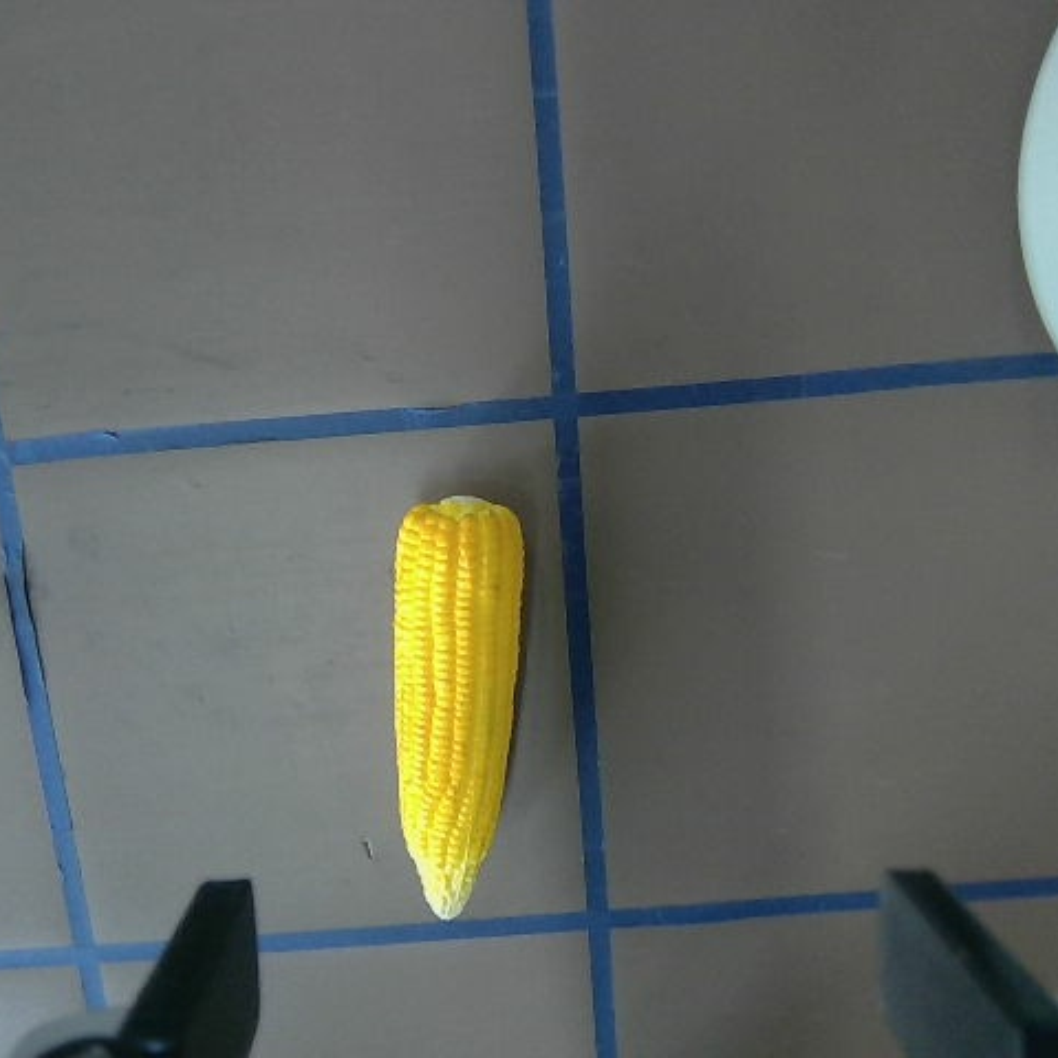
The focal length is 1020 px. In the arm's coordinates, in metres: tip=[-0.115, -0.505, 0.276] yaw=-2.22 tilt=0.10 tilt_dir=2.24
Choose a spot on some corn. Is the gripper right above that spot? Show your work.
Corn: pixel (461, 541)
Going straight down, the gripper lands at: (526, 550)
Error right in the image ≈ -0.025 m
Error up in the image ≈ 0.008 m
Image right, in the arm's axes = (cos(yaw), sin(yaw)) = (cos(-2.22), sin(-2.22)) = (-0.605, -0.797)
Image up, in the arm's axes = (-sin(yaw), cos(yaw)) = (0.797, -0.605)
Move = error right * image right + error up * image up = -0.025 * (-0.605, -0.797) + 0.008 * (0.797, -0.605) = (0.022, 0.015) m
Target = tip + move = (-0.115, -0.505) + (0.022, 0.015) = (-0.093, -0.490) m
Length of the move = sqrt(0.022^2 + 0.015^2) = 0.027 m
Lined up (within 0.02 m)? 0.027 >= 0.02, so no
